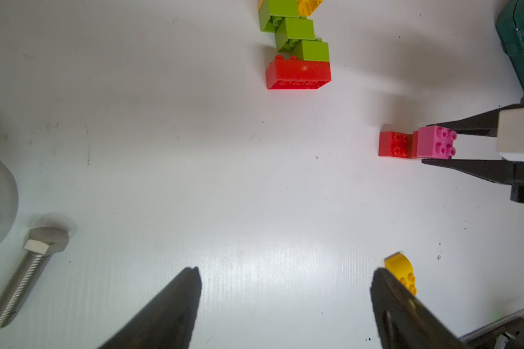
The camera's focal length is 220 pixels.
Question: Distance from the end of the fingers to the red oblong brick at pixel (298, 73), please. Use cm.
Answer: 17.9 centimeters

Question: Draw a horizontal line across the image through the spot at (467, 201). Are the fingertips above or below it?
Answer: below

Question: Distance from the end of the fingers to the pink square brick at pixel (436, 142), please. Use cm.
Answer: 24.9 centimeters

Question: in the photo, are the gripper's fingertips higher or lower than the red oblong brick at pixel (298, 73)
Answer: lower

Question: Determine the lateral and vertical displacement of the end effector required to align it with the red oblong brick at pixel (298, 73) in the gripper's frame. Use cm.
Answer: right by 1.3 centimeters, up by 6.1 centimeters

